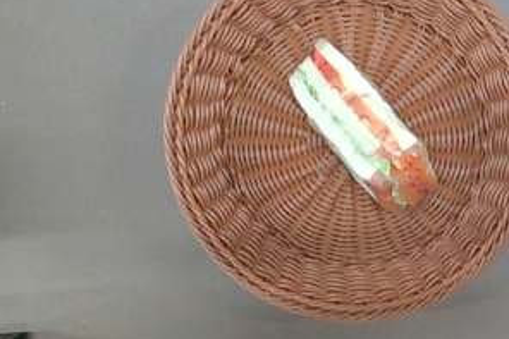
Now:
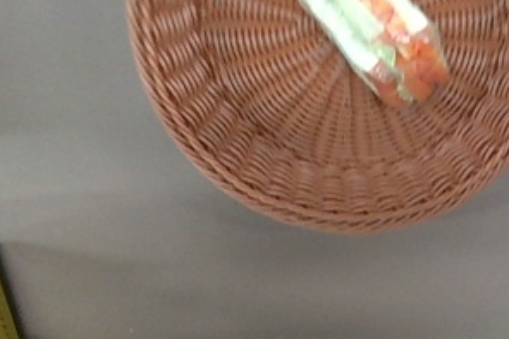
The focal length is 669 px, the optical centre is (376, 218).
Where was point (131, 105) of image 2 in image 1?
[159, 209]
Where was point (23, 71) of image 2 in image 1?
[67, 179]
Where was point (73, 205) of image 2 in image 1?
[100, 297]
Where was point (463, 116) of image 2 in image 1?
[450, 218]
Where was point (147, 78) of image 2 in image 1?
[176, 184]
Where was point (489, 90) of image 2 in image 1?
[472, 196]
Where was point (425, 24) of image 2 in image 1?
[414, 142]
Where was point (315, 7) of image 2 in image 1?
[322, 126]
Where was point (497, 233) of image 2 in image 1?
[484, 324]
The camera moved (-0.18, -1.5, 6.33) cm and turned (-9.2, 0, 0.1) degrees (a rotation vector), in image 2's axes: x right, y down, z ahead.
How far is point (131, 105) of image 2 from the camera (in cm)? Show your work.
Same point in image 1: (159, 209)
Lens distortion: small
Without the rotation = (159, 209) rotated by (9.2, 0, -0.1) degrees = (156, 101)
Shift in x = 156 - 131 = 25 px
Pixels from centre = 156 - 376 = -220 px
Depth = (focal length * move right - pixels from centre * move ahead) / shift = (669 * (-0.18) - (-220) * 6.33) / 25 = (-120.42 - (-1392.6)) / 25 = 1272.18 / 25 = 50.9 cm
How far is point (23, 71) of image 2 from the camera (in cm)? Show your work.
Same point in image 1: (67, 179)
Lens distortion: small
Without the rotation = (67, 179) rotated by (9.2, 0, -0.1) degrees = (60, 70)
Shift in x = 60 - 23 = 37 px
Pixels from centre = 60 - 376 = -316 px
Depth = (focal length * move right - pixels from centre * move ahead) / shift = (669 * (-0.18) - (-316) * 6.33) / 37 = (-120.42 - (-2000.28)) / 37 = 1879.86 / 37 = 50.8 cm
